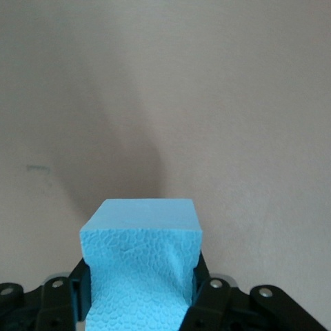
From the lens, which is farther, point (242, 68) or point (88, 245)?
point (242, 68)

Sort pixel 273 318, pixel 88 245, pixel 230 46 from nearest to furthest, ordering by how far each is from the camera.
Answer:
1. pixel 273 318
2. pixel 88 245
3. pixel 230 46

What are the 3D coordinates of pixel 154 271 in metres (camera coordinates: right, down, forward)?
(-0.005, 0.051, 0.129)

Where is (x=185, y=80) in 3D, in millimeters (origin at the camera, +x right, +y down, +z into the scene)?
(16, -68, 215)

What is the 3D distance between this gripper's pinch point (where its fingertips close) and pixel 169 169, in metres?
0.089

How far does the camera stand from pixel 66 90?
21.5 centimetres

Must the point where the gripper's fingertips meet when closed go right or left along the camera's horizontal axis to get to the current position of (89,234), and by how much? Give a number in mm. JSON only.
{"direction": "left", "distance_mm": 23}

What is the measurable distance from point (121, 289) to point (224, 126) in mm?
149

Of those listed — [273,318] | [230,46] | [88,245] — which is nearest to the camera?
[273,318]

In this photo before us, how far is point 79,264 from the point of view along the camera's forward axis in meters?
0.133

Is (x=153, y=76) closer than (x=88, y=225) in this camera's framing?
No

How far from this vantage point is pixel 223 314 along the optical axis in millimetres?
88

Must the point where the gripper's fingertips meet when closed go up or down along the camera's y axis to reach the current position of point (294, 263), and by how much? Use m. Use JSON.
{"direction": "down", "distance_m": 0.025}

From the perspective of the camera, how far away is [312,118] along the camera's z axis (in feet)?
0.725

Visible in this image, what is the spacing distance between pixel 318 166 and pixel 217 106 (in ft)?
0.330

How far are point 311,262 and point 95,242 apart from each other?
0.207m

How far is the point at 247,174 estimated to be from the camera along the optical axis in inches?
8.96

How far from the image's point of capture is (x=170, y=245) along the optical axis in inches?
4.99

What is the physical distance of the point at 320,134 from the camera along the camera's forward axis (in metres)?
0.223

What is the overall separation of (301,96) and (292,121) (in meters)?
0.021

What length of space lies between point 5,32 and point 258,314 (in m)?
0.252

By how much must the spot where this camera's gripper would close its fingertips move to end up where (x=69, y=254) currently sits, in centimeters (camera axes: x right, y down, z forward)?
(-7.3, 1.6, 7.4)

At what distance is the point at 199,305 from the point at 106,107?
16.8 centimetres

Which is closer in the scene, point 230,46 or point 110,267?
point 110,267

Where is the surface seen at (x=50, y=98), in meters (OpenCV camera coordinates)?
(-0.094, -0.055, 0.216)

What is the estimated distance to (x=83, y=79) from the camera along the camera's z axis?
21.4 centimetres

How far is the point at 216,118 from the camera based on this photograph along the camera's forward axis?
0.722 ft
